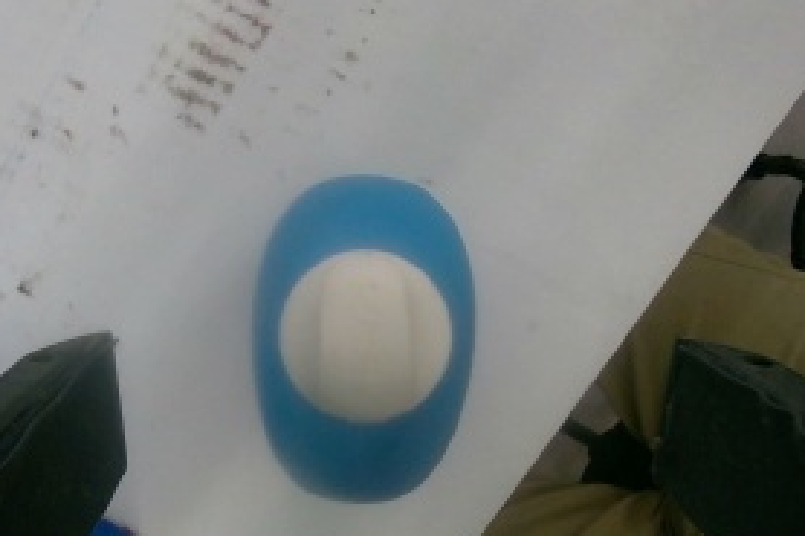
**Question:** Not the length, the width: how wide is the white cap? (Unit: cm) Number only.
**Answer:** 3.1

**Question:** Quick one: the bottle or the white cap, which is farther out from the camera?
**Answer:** bottle

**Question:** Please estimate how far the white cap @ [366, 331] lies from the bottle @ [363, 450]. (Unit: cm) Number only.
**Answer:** 3.7

